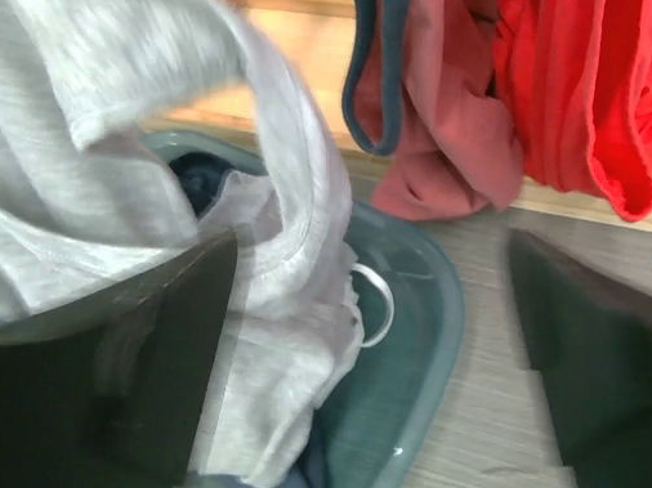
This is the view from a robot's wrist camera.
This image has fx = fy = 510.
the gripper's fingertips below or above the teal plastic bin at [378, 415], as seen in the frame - above
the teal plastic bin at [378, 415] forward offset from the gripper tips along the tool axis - 1.0 in
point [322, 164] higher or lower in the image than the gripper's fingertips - higher
